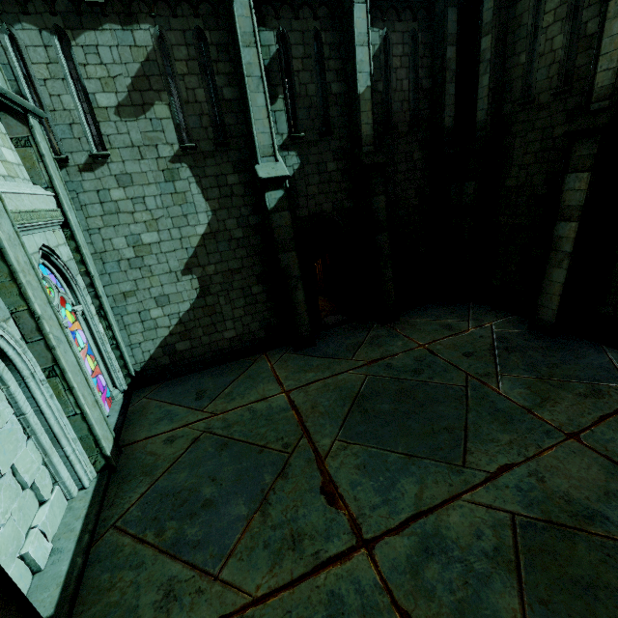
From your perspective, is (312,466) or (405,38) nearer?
(312,466)

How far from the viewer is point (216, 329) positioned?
9.66 metres

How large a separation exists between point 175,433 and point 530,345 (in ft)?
30.9

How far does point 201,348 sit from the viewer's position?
9.63m

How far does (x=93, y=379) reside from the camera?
807 centimetres

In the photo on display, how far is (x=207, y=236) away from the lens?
893cm

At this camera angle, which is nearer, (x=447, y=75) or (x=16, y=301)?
(x=16, y=301)

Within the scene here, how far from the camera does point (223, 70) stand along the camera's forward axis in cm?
802

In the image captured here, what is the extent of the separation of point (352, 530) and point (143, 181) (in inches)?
356

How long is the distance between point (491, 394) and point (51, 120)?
38.8 feet

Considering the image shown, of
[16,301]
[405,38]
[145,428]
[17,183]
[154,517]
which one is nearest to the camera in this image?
[16,301]

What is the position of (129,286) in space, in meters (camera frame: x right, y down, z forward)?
(-4.96, -0.63, 8.56)

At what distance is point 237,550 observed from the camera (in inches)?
179

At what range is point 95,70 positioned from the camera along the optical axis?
282 inches

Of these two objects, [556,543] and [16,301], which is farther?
[16,301]

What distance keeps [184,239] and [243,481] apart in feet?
21.1

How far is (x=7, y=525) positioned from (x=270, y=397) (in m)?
4.86

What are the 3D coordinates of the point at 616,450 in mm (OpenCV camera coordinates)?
(5206, 2395, 5230)

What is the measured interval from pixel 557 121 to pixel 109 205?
12.1 metres

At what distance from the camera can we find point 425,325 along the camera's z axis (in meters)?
10.3

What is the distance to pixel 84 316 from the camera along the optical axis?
7.73 m

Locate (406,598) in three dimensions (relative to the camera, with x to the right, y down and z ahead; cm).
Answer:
(119, 355, 379)

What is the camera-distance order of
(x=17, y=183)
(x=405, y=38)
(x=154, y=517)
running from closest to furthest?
(x=154, y=517)
(x=17, y=183)
(x=405, y=38)
